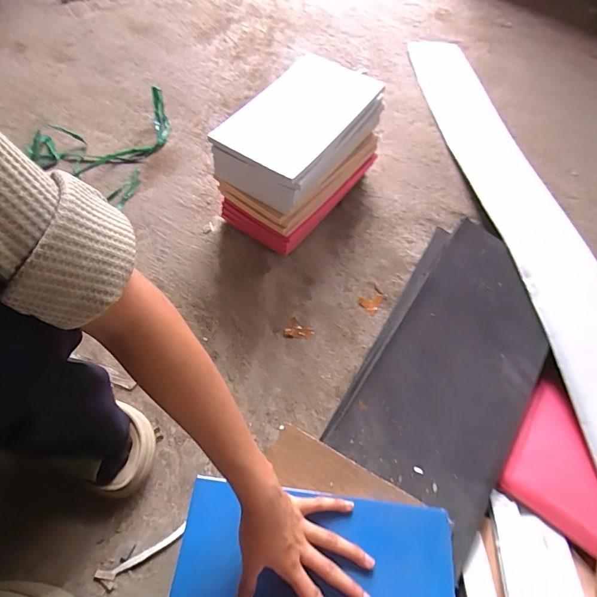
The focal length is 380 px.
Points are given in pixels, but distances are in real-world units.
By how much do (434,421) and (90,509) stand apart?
46.3cm

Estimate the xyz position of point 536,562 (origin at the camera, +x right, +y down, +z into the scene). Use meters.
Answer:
(0.275, 0.304, 0.443)

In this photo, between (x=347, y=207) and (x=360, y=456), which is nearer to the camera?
(x=360, y=456)

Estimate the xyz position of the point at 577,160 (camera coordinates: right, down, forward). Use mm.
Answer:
(636, -316, 876)

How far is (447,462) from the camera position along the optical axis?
48.7cm

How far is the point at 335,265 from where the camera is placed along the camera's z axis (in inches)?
27.48

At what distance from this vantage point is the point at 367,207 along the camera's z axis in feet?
2.54

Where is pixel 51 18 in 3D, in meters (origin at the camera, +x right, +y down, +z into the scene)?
(-0.717, -0.814, 1.117)

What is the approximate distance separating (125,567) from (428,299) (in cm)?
53.7

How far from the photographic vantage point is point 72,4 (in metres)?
1.12

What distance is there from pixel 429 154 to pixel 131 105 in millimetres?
700

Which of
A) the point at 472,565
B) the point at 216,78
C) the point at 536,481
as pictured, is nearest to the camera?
the point at 472,565

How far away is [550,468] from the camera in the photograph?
49.5 centimetres

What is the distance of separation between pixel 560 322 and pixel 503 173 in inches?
18.29

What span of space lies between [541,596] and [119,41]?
4.642 ft

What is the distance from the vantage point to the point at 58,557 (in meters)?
0.46

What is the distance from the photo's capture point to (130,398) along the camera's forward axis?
1.851 ft

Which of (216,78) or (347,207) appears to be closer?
(347,207)

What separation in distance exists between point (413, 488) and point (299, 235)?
1.414ft

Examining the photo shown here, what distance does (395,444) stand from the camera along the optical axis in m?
0.50

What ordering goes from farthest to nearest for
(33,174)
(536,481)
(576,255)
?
(576,255) > (536,481) > (33,174)

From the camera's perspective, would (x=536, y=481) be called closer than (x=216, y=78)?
Yes

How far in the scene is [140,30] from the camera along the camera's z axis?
108.5 centimetres
